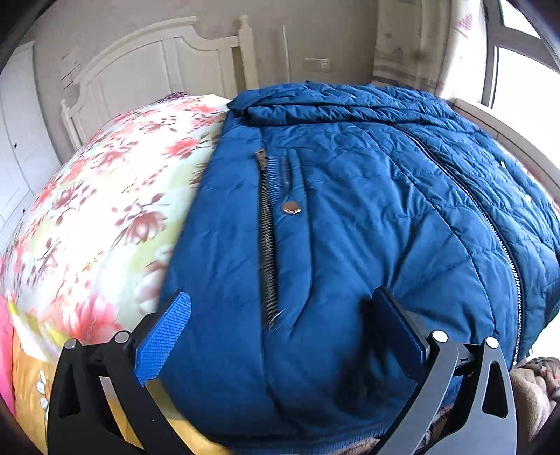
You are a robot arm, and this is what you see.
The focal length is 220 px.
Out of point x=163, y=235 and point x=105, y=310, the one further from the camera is point x=163, y=235.
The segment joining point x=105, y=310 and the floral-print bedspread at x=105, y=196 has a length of 0.15 m.
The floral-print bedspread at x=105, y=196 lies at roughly 0.19 m from the camera.
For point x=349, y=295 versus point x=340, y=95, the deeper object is point x=340, y=95.
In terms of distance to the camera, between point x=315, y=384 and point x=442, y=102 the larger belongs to point x=442, y=102.
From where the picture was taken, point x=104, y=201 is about 0.19 m away.
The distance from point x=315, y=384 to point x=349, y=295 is 0.05 m.
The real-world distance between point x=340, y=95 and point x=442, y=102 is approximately 0.24 m.
